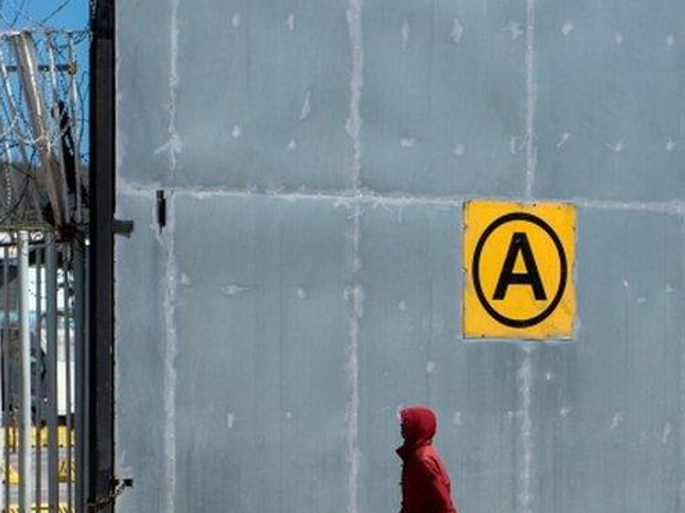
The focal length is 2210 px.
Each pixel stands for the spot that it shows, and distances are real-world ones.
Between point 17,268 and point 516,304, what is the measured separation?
3.13m

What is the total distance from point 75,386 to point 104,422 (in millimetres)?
336

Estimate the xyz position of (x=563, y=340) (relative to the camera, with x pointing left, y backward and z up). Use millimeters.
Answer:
(-1378, -13747, -525)

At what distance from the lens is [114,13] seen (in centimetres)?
1257

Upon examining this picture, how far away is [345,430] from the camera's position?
43.4ft

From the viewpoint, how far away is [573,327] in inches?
542

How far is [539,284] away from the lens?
13692 mm

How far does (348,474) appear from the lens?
13.2m

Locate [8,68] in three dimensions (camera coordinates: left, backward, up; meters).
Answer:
(1.89, -12.61, 1.07)

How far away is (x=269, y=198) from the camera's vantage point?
42.9ft

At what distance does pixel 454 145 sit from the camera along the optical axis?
13.4 meters

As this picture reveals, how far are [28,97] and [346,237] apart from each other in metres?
2.08

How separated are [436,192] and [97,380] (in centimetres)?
241

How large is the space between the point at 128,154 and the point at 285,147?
97 centimetres

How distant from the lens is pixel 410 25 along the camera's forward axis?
1333cm

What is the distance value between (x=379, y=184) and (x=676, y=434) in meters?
2.54

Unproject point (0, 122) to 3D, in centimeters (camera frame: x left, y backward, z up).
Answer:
(193, -1256, 76)

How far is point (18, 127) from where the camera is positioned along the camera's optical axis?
41.2 ft
